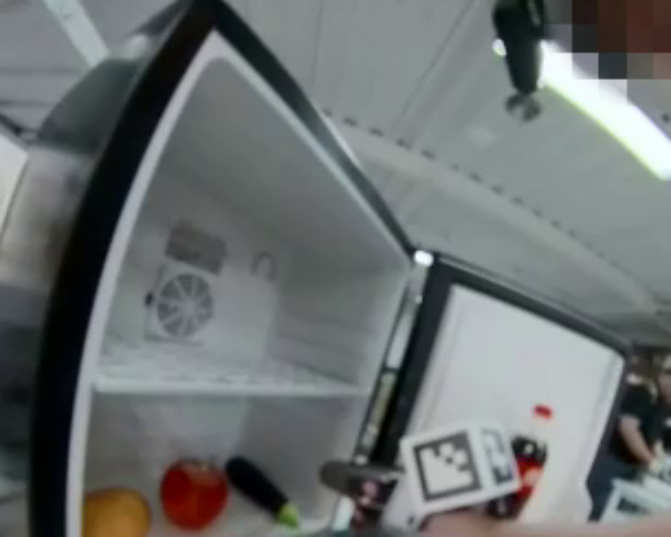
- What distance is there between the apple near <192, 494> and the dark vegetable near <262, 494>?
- 13.3 cm
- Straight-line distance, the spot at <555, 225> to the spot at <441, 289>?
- 333.3 cm
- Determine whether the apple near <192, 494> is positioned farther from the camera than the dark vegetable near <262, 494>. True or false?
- false
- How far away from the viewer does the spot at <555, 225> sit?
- 303.5 cm
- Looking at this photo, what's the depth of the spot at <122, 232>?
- 15.2 cm
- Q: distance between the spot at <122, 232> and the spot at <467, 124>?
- 268.3 cm
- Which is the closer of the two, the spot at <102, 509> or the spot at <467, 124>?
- the spot at <102, 509>
